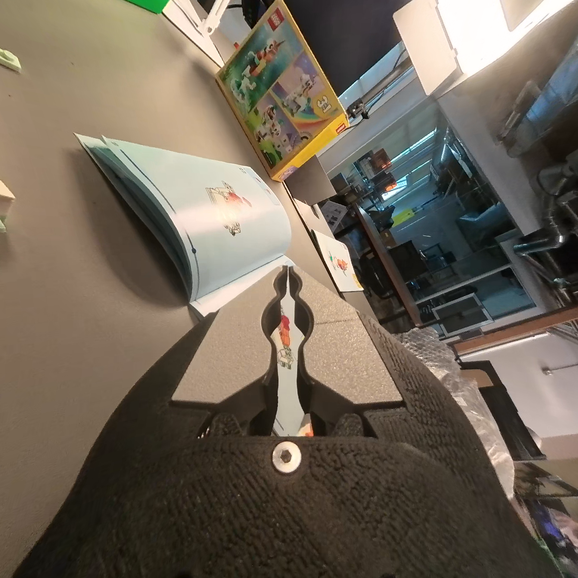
I want to know how far the table located at (78, 250) is from the spot at (533, 117). Report lengths in mm. Answer: 4668 mm
The table located at (78, 250) or the open instruction booklet located at (219, 225): which one is farther away from the camera? Answer: the open instruction booklet
distance camera the lego box located at (281, 94)
Report lengths in mm. Answer: 366 mm
Is the spot at (220, 186) nearer the camera than the spot at (229, 327) is? Answer yes or no. Answer: no
What's the z-distance of the spot at (25, 154) from the camera in mm? Answer: 121 mm
Depth-wise, which is further back, the spot at (242, 330) or the spot at (542, 324)? Answer: the spot at (542, 324)
Give me the range from the camera to the spot at (205, 370). Report lengths in mm. Answer: 73 mm
